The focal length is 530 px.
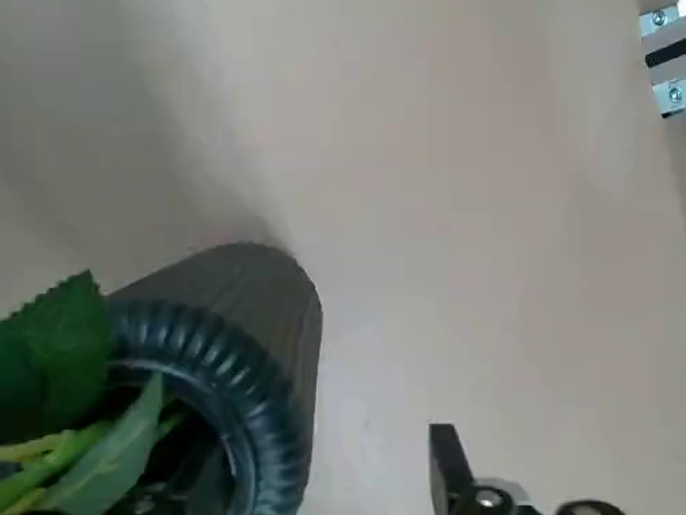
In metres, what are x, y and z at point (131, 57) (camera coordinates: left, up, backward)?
(0.128, 0.121, -0.322)

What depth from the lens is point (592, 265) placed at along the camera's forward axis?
0.390m

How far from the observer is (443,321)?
1.213ft

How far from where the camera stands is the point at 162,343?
14.1cm

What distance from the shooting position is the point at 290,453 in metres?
0.147

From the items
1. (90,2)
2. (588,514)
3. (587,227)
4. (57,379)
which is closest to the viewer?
(588,514)

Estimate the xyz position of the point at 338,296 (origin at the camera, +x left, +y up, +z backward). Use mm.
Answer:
(2, -26, -354)

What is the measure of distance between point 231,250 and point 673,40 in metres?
0.337

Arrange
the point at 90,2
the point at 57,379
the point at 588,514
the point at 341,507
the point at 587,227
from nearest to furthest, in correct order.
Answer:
the point at 588,514
the point at 57,379
the point at 90,2
the point at 341,507
the point at 587,227

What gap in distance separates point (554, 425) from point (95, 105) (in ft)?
1.265

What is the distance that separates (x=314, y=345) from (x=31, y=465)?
0.548ft

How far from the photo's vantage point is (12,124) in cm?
31.2

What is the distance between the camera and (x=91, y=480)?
10.9cm

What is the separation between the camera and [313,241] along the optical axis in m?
0.349

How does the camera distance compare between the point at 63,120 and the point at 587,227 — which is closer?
the point at 63,120

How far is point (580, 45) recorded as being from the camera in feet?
1.236

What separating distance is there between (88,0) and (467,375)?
0.344m

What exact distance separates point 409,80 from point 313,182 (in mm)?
96

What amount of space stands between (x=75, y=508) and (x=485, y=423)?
325 millimetres

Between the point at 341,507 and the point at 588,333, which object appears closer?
the point at 341,507

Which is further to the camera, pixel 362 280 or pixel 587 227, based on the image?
pixel 587 227

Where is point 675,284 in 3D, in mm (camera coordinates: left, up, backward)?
(-264, -22, -405)

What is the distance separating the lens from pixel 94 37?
1.042 ft
